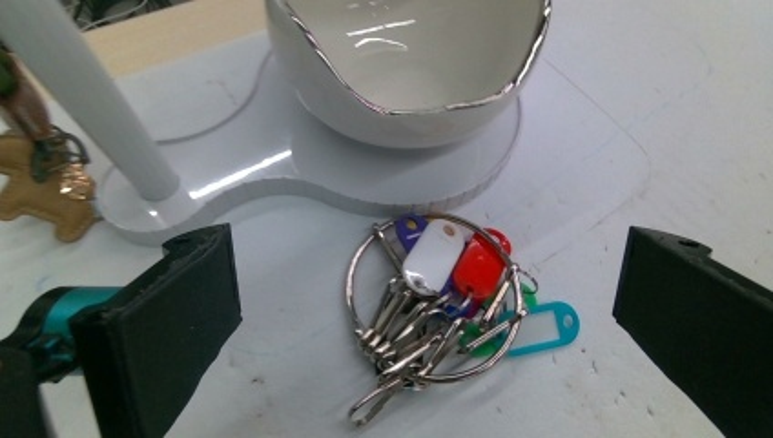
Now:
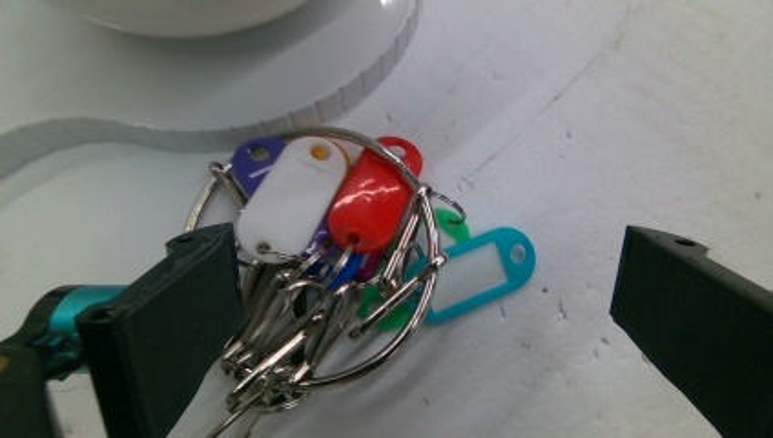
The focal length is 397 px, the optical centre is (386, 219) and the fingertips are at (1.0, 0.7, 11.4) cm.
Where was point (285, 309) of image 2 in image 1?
[419, 326]
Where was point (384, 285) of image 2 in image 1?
[483, 324]
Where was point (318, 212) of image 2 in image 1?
[448, 268]
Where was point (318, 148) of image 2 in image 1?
[447, 228]
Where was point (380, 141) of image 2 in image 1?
[486, 230]
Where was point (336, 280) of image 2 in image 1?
[455, 314]
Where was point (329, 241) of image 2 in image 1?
[453, 289]
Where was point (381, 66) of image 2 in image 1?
[488, 182]
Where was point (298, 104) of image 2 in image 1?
[436, 197]
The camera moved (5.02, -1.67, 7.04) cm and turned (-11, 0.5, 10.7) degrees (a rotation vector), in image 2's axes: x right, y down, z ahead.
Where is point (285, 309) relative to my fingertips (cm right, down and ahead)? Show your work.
Same point in image 1: (419, 326)
Lens distortion: small
Corrected for the turn = (419, 326) rotated by (11, -0.5, -10.7) degrees = (426, 240)
Shift in x = 426 − 285 = 141 px
Pixels from centre = 426 − 386 = 40 px
Depth = (focal length × move right − pixels from centre × move ahead) / shift = (397 × 5.02 − 40 × 7.04) / 141 = (1992.94 − 281.6) / 141 = 1711.34 / 141 = 12.1 cm
Right of the camera = (x − centre x) × depth / focal length = (285 − 386) × 12.1 / 397 = -3.1 cm
Down from the camera = (y − centre y) × depth / focal length = (309 − 219) × 12.1 / 397 = 2.7 cm
Offset = (right, down, depth) − fingertips = (-3.1, 2.7, 12.1) − (1.0, 0.7, 11.4) = (-4.1, 2.0, 0.7) cm
If I closed now, would that point be between the fingertips? no
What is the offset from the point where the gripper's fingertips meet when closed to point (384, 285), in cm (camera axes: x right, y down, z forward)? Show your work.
Same point in image 1: (483, 324)
Lens distortion: small
Corrected for the turn = (483, 324) rotated by (11, -0.5, -10.7) degrees = (487, 227)
Shift in x = 487 − 384 = 103 px
Pixels from centre = 487 − 386 = 101 px
Depth = (focal length × move right − pixels from centre × move ahead) / shift = (397 × 5.02 − 101 × 7.04) / 103 = (1992.94 − 711.04) / 103 = 1281.9 / 103 = 12.4 cm
Right of the camera = (x − centre x) × depth / focal length = (384 − 386) × 12.4 / 397 = -0.1 cm
Down from the camera = (y − centre y) × depth / focal length = (285 − 219) × 12.4 / 397 = 2.1 cm
Offset = (right, down, depth) − fingertips = (-0.1, 2.1, 12.4) − (1.0, 0.7, 11.4) = (-1.1, 1.4, 1.0) cm
If I closed now, would that point be between the fingertips? maybe
